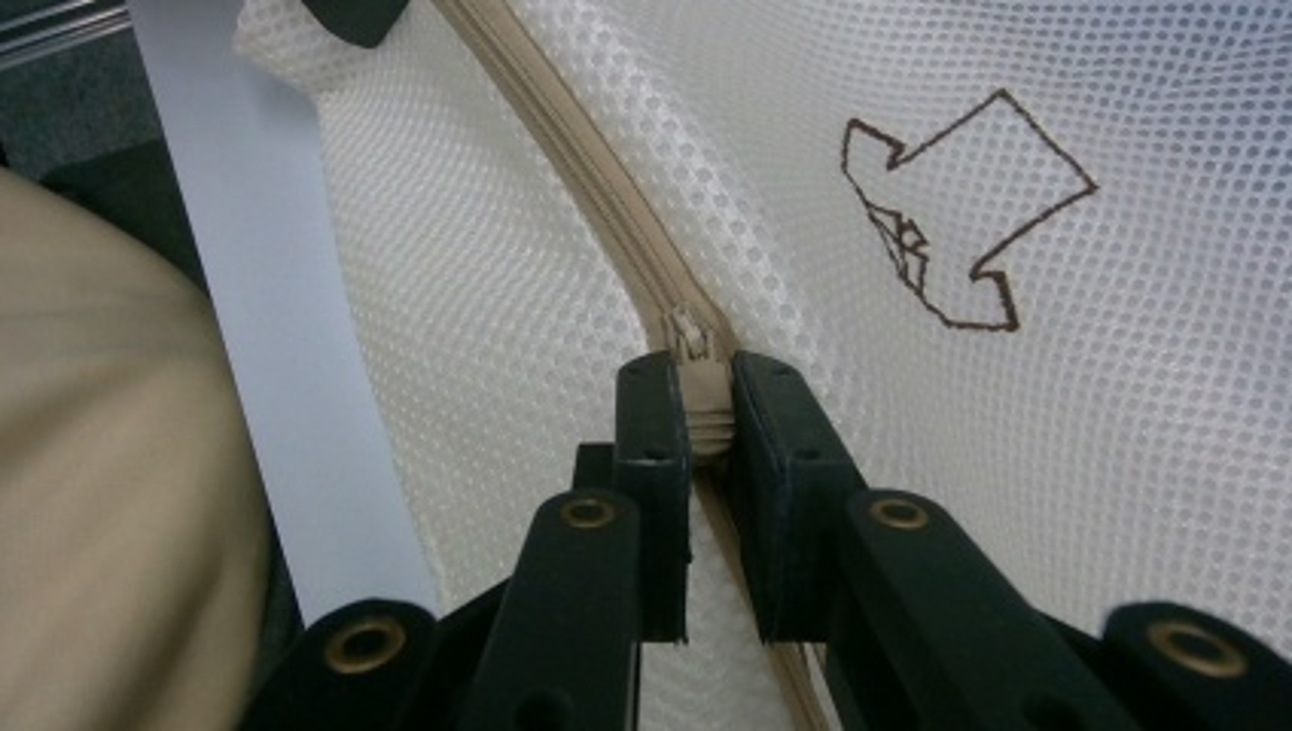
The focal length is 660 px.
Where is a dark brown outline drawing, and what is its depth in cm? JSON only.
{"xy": [961, 214], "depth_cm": 16.9}
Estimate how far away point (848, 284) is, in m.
0.156
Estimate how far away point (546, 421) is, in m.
0.109
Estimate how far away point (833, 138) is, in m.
0.179
